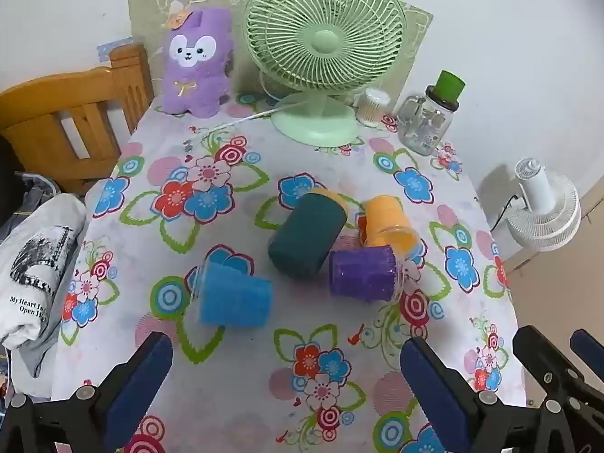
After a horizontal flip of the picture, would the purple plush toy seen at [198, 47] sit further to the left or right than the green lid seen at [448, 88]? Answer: Right.
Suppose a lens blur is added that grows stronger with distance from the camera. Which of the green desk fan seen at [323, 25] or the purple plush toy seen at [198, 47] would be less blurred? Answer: The green desk fan.
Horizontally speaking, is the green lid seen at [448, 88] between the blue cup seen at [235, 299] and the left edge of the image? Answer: No.
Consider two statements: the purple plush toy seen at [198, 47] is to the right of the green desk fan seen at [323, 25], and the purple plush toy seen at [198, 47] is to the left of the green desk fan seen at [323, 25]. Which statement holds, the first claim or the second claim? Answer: The second claim.
